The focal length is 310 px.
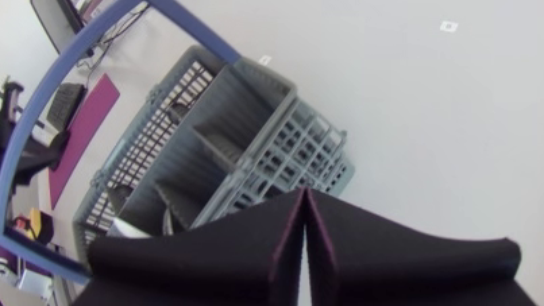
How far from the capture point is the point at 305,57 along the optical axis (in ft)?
1.162

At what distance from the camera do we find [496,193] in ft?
0.596

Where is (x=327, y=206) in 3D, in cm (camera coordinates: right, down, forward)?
(1.5, 1.5, 8.5)

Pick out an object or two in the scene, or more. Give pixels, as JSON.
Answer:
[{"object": "basket", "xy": [205, 150]}]

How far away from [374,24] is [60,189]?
76.3 cm

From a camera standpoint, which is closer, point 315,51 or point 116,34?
point 315,51

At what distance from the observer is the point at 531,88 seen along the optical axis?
18.9cm

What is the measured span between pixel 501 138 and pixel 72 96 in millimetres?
1086

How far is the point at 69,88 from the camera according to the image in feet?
3.076

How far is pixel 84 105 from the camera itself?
0.778 metres

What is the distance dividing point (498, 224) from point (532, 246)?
0.108ft

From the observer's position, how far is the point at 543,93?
18.0cm

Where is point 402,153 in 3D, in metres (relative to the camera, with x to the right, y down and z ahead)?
(0.108, 0.002, 0.239)

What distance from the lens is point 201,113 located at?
267 millimetres

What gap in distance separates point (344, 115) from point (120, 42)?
86.9 centimetres

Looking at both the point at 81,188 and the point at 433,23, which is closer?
the point at 433,23

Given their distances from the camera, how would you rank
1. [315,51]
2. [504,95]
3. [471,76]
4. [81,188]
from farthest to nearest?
[81,188], [315,51], [471,76], [504,95]

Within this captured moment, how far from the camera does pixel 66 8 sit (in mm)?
689
